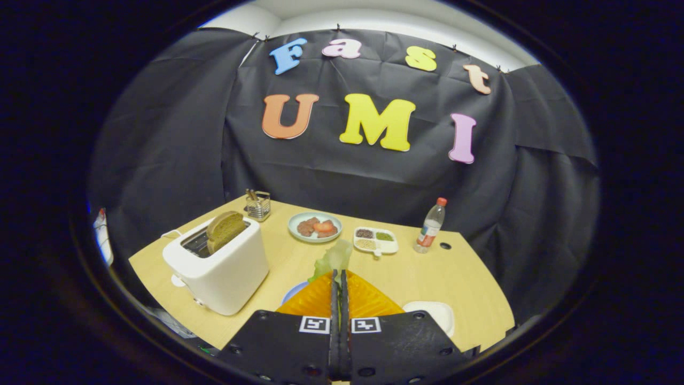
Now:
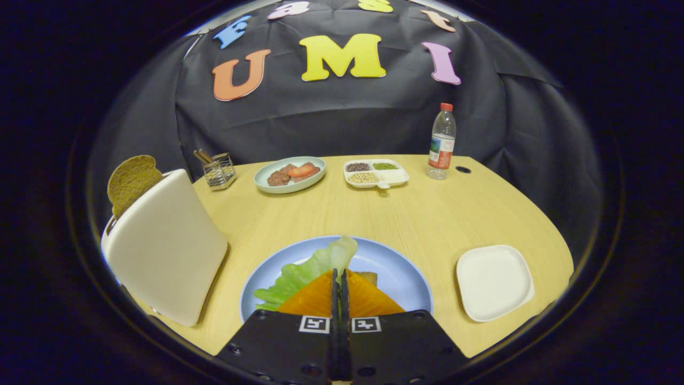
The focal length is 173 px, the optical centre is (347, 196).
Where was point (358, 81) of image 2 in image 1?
[385, 152]
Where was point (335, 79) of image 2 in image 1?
[366, 146]
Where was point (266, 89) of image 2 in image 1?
[308, 138]
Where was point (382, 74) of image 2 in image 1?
[406, 148]
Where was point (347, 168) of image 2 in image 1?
[357, 232]
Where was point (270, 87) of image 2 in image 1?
[311, 137]
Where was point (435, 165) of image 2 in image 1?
[420, 243]
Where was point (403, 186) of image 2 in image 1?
[392, 255]
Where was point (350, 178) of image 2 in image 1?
[357, 242]
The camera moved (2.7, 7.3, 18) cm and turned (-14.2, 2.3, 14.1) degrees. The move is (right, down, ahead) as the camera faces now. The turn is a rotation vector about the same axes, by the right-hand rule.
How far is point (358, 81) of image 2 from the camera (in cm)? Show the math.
Match in image 1: (385, 152)
Lens distortion: too large to triangulate
Depth by eye ≈ 55.5 cm
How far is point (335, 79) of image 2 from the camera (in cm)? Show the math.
Match in image 1: (366, 146)
Lens distortion: too large to triangulate
Depth by eye ≈ 54.6 cm
